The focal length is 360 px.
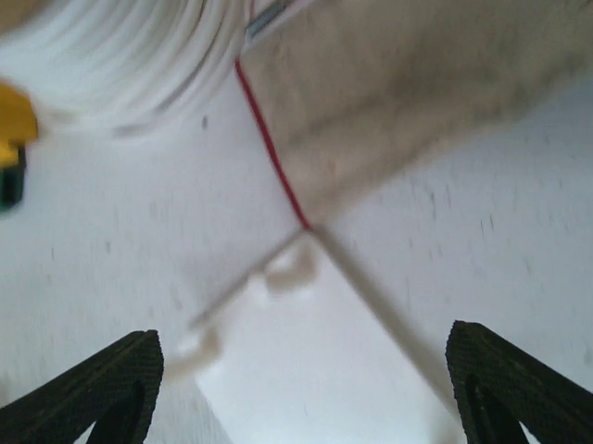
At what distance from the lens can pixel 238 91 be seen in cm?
25.3

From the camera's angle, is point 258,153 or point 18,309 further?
point 18,309

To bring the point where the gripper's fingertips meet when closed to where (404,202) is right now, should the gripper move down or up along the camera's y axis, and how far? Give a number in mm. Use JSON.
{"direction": "up", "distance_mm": 44}

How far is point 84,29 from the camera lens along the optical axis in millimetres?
186

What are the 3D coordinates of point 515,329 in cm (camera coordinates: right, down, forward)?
(11.6, 5.7, 18.6)

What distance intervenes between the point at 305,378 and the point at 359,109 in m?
0.167

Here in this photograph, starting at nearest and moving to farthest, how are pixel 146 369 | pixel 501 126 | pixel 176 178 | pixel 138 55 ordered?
pixel 146 369 → pixel 501 126 → pixel 138 55 → pixel 176 178

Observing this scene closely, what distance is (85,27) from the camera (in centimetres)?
18.5

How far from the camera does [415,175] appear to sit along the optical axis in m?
0.209

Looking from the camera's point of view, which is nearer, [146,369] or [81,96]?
[146,369]

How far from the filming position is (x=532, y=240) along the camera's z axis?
0.610 feet

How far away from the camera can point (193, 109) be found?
0.258m

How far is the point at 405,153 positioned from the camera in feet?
0.653

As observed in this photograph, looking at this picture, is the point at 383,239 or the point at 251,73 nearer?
the point at 383,239

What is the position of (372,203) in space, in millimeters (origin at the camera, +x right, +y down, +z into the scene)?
(47, -10, 216)

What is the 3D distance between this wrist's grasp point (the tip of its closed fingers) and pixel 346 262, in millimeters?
127

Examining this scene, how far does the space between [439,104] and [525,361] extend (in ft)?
0.523

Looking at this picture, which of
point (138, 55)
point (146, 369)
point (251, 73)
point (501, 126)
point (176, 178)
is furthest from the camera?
point (176, 178)

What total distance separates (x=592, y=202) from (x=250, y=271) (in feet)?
0.635

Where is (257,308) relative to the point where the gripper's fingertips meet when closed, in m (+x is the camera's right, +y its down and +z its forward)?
(-0.025, 0.025, 0.140)

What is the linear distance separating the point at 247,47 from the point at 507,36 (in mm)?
158

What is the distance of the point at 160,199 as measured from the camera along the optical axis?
269mm

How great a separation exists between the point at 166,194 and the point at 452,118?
199 millimetres

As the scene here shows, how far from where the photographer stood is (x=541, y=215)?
0.185m

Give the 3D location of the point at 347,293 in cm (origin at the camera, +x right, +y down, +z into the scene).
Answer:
(3.3, 4.4, 21.6)

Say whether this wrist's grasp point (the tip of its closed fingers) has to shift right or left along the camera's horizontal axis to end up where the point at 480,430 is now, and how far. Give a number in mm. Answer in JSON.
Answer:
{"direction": "right", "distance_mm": 40}

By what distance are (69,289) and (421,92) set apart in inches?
11.90
